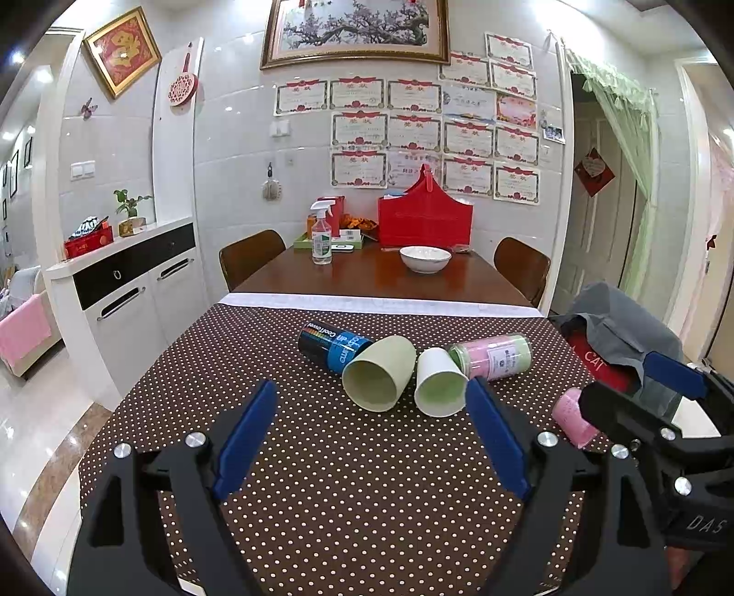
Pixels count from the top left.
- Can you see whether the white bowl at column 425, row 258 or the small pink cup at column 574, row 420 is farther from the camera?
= white bowl
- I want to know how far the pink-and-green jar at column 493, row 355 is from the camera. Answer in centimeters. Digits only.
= 38.2
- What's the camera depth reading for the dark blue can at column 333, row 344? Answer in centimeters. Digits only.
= 41.0
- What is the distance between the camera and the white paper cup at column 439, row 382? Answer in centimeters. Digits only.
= 35.8
